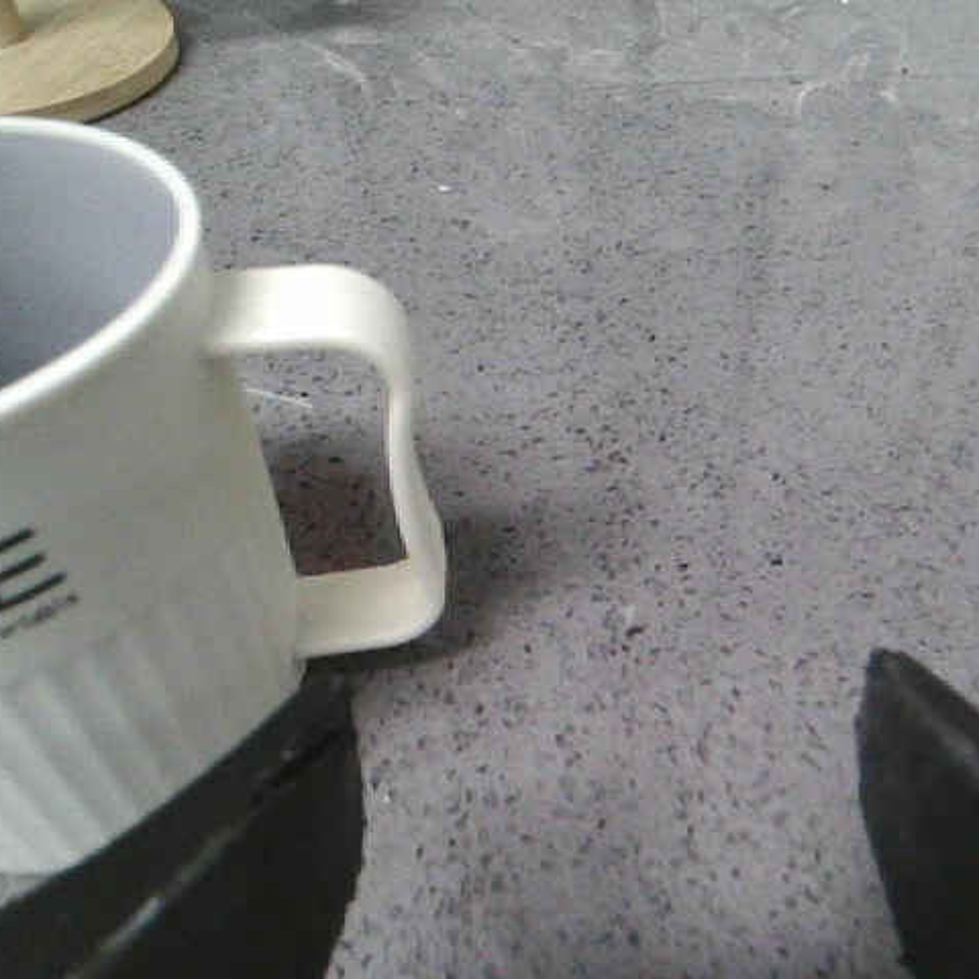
Prompt: What is the two-direction offset between the gripper axis and the cup at (137, 616)?
a) right: 6.7 centimetres, then up: 0.2 centimetres
b) left: 6.7 centimetres, then up: 0.2 centimetres
Response: b

Prompt: What forward distance along the gripper's axis separates the fingertips from the cup at (137, 616)?
a) 1.2 centimetres
b) 2.5 centimetres
c) 0.6 centimetres
Response: b

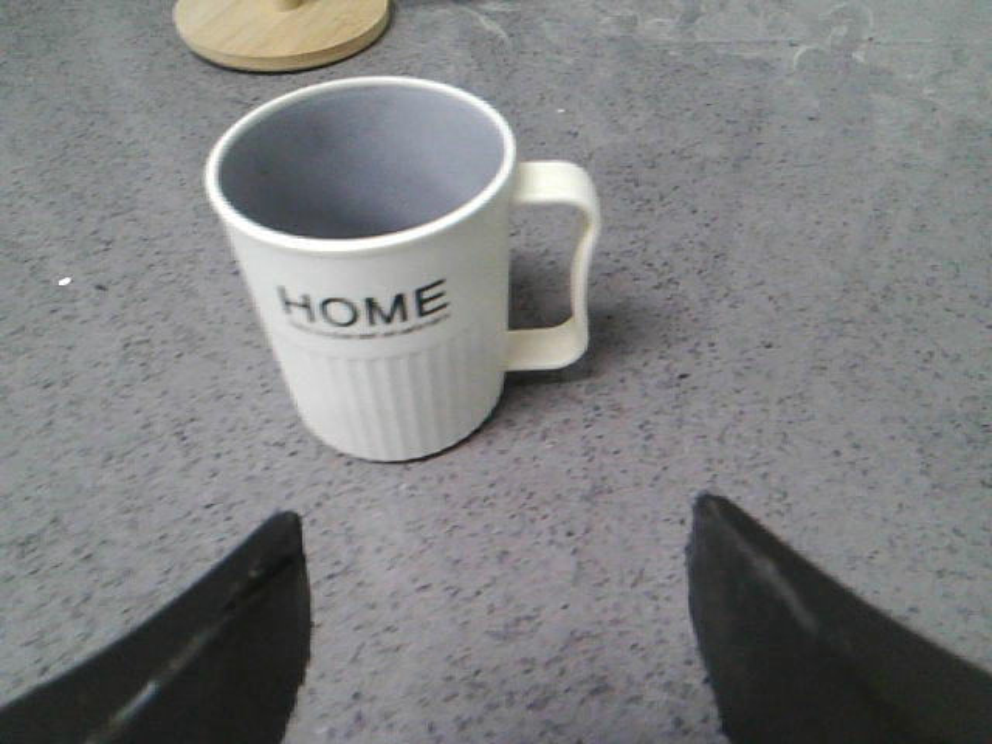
Prompt: What is the two-direction offset between the gripper axis and the cup at (363, 194)?
a) right: 4.7 centimetres, then up: 3.1 centimetres
b) left: 4.7 centimetres, then down: 3.1 centimetres
c) right: 4.7 centimetres, then down: 3.1 centimetres
d) left: 4.7 centimetres, then up: 3.1 centimetres
Response: d

Prompt: What forward distance along the gripper's axis separates the fingertips from the thin squarish handle at (549, 182)?
a) 22.5 centimetres
b) 6.7 centimetres
c) 3.6 centimetres
d) 12.3 centimetres
Response: d

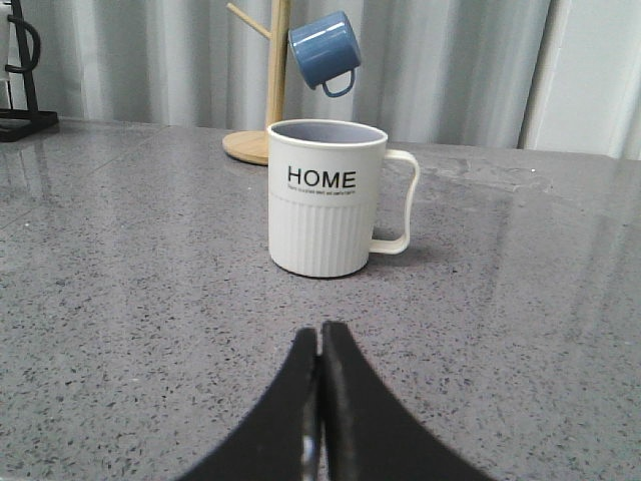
Prompt: What forward distance along the gripper's axis separates the fingertips from the thin squarish handle at (397, 246)?
a) 10.9 centimetres
b) 16.3 centimetres
c) 24.2 centimetres
d) 36.0 centimetres
Response: c

